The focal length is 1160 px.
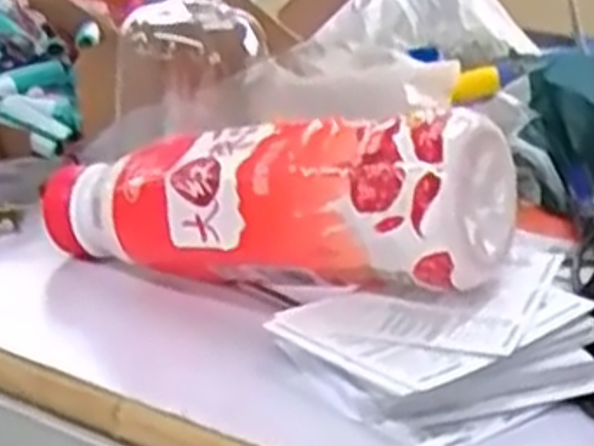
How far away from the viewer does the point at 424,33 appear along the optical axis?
0.809m

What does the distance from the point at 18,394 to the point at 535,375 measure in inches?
7.12

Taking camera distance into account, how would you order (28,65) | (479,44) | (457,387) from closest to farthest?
(457,387), (28,65), (479,44)

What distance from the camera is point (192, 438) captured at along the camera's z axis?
1.213ft

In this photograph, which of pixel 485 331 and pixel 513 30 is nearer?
pixel 485 331

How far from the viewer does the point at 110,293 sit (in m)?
0.487

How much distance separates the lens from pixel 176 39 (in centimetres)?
50.7

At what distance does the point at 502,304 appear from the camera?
0.421m

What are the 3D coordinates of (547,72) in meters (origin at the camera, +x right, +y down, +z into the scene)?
(0.144, -0.087, 0.668)

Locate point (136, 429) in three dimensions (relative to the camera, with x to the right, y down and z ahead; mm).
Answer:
(-52, 67, 379)

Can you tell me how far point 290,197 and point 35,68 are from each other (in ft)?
0.952

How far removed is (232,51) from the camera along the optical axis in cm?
52.9

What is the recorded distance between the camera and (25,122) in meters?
0.599

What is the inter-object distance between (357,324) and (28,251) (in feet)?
0.612

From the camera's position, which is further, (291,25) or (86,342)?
(291,25)

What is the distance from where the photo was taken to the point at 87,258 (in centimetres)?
51.8

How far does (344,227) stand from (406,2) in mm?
435

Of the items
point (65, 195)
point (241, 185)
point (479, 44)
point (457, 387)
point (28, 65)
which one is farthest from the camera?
point (479, 44)

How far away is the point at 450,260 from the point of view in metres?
0.400

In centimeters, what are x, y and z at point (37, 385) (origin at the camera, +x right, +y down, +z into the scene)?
(-8.9, 5.6, 40.1)

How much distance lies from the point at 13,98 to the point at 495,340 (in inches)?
12.88

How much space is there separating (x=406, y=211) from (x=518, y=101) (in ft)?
0.937

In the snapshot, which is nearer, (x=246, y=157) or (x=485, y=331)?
(x=485, y=331)
